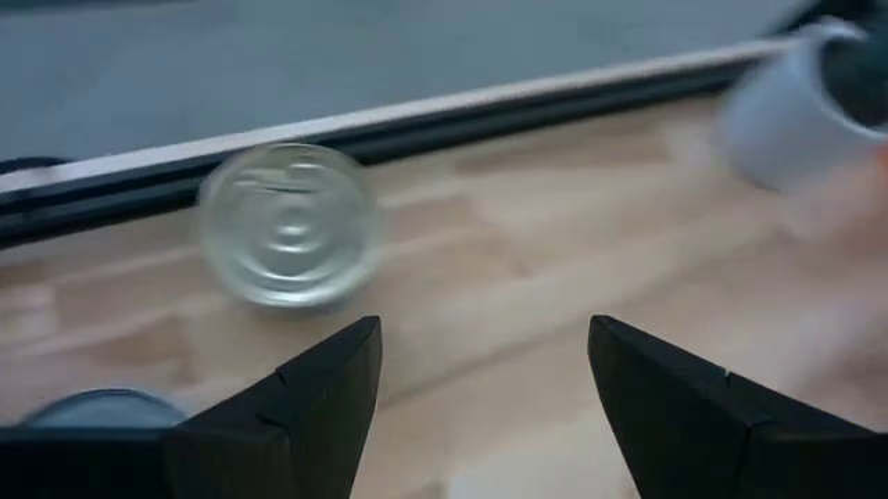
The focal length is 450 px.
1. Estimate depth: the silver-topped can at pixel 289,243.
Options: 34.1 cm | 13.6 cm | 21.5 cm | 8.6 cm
21.5 cm
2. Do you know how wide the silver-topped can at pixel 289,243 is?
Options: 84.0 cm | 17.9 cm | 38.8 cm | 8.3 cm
8.3 cm
